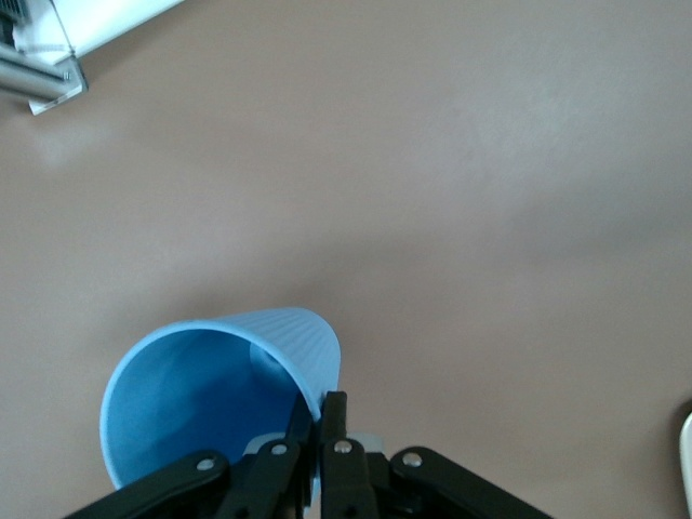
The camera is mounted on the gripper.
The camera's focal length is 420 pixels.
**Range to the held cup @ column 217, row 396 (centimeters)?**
About 21.5cm.

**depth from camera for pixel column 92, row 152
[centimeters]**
Its depth is about 52.5cm.

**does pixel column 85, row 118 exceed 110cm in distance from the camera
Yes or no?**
no

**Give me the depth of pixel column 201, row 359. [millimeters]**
About 209mm.

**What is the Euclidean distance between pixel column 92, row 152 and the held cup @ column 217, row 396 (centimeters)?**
My estimate is 45.3cm.

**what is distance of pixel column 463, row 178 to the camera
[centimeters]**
Pixel column 463, row 178 sits about 45.8cm away.

